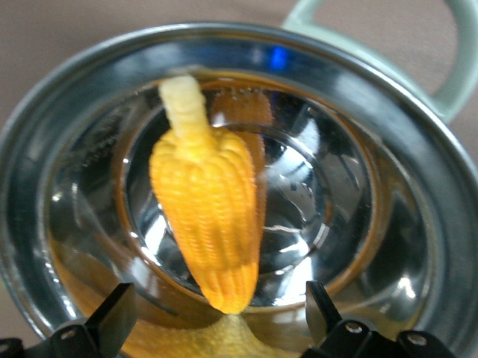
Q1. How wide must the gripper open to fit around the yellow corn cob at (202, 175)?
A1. 2.3 inches

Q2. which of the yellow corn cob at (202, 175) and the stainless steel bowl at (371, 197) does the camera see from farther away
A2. the stainless steel bowl

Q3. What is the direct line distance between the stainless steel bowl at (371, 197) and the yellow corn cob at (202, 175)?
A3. 6.0 inches

